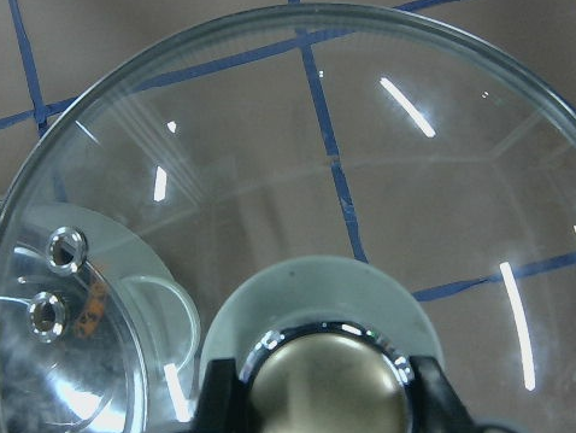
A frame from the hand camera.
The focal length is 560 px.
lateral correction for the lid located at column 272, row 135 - left
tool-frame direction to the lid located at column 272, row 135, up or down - up
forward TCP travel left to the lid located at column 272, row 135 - 322 millimeters
